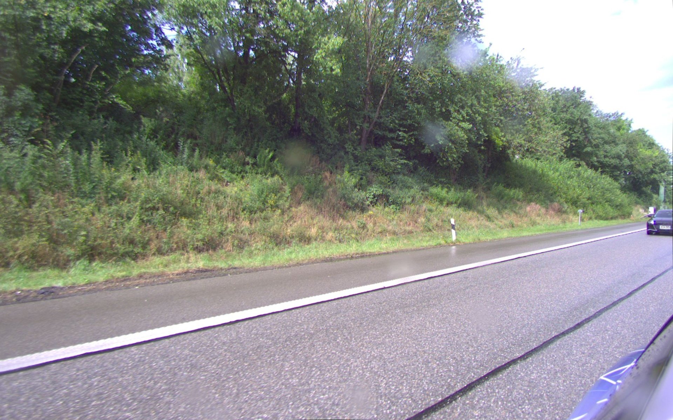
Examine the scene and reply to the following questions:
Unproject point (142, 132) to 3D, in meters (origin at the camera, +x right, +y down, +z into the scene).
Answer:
(-7.31, -2.73, 13.44)

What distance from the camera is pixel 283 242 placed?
1247 centimetres

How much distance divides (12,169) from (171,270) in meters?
5.07

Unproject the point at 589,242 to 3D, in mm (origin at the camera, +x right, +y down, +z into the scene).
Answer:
(10815, 1459, 14630)

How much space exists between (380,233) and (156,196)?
930 centimetres

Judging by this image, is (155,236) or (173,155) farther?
(173,155)

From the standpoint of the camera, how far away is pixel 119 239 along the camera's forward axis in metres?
9.30

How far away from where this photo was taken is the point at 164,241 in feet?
32.9

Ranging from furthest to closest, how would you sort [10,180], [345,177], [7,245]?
[345,177] → [10,180] → [7,245]

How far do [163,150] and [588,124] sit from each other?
51201 mm

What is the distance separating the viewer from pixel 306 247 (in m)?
12.5

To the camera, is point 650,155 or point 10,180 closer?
point 10,180

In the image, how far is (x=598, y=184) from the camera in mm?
38834

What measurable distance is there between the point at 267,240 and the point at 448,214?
1216cm

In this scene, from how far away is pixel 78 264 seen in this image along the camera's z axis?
8.35 metres

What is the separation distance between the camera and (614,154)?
2068 inches

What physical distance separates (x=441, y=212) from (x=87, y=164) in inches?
681

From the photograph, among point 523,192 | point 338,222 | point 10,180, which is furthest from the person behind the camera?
point 523,192

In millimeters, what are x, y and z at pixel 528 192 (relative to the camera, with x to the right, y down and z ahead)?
(18201, -1187, 32166)

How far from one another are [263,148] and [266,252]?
6736mm

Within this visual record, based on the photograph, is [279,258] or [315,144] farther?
[315,144]

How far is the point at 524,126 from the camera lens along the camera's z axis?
29.3 m

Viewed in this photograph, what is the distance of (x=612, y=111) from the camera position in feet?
206
